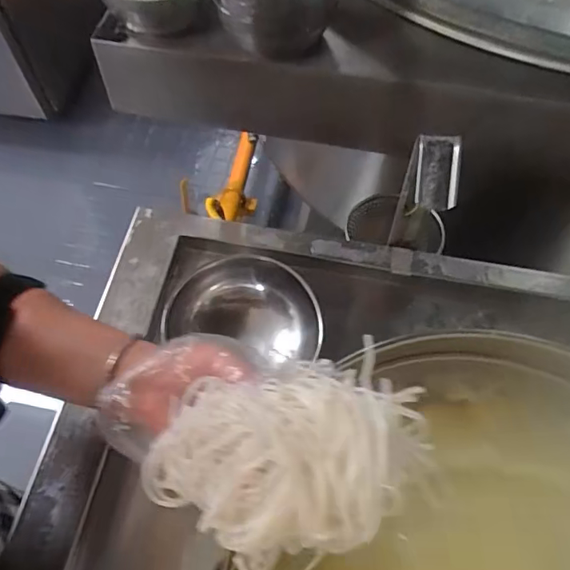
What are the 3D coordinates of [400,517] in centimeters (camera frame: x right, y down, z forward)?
(12.4, 24.9, 56.9)

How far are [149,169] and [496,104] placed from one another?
3.704 feet

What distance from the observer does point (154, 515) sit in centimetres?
51.6

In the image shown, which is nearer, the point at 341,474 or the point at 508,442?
the point at 341,474

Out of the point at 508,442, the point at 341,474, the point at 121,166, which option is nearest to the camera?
the point at 341,474

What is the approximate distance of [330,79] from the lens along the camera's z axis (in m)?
0.613

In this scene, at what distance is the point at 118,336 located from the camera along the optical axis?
0.357 metres

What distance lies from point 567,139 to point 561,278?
0.169 m

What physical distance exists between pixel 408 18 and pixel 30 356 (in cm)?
60.9

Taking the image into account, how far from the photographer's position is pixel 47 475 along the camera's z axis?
0.474m

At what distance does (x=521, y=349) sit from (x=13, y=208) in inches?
57.52

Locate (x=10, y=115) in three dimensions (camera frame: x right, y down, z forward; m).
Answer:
(-0.778, -0.481, 1.406)

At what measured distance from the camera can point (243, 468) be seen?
24.8 centimetres

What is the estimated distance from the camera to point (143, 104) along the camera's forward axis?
2.330 feet

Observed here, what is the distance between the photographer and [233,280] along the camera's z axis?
0.544 meters

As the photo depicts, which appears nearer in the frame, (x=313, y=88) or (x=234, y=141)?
(x=313, y=88)

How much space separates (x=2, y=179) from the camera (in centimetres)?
148.9

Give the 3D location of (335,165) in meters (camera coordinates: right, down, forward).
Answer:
(0.120, -0.290, 1.237)

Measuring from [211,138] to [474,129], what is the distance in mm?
1007

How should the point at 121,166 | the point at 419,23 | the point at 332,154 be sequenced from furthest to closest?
the point at 121,166, the point at 332,154, the point at 419,23

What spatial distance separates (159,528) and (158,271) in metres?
0.263

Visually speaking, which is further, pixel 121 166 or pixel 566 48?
pixel 121 166

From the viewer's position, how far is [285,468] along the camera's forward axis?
245mm
